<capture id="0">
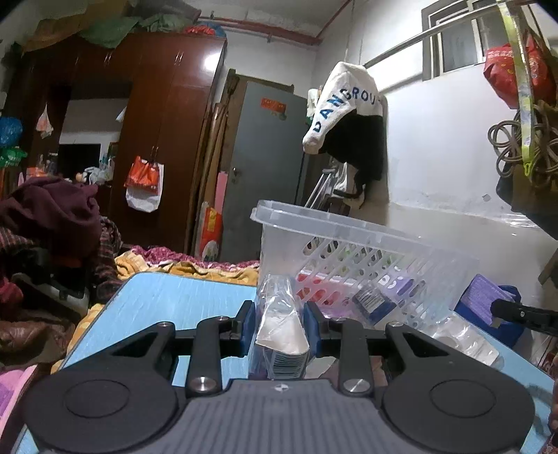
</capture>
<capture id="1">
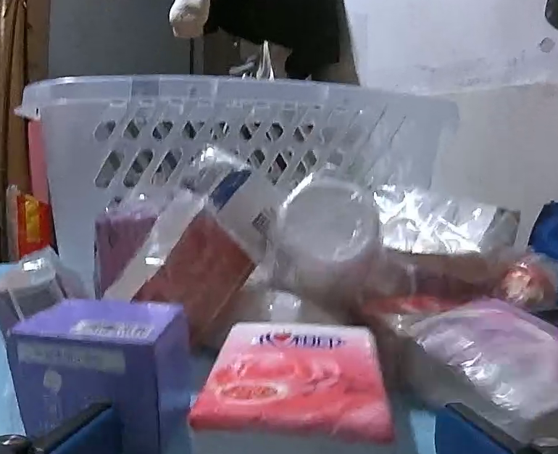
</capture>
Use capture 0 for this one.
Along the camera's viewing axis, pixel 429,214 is 0.96 m out.
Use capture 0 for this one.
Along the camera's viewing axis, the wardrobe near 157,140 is 1.96 m out.
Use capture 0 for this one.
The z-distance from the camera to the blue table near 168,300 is 0.28 m.
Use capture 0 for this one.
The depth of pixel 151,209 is 2.02 m.
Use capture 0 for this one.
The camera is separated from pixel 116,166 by 1.92 m.
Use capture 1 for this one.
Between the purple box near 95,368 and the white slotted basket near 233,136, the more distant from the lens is the white slotted basket.
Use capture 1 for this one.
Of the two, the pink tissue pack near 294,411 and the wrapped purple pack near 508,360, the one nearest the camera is the pink tissue pack.
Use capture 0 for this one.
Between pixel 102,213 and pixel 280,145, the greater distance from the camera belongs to pixel 280,145.
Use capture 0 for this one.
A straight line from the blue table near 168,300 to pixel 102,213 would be 2.31 m long.
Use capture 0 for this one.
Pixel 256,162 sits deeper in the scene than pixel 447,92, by 1.71 m.
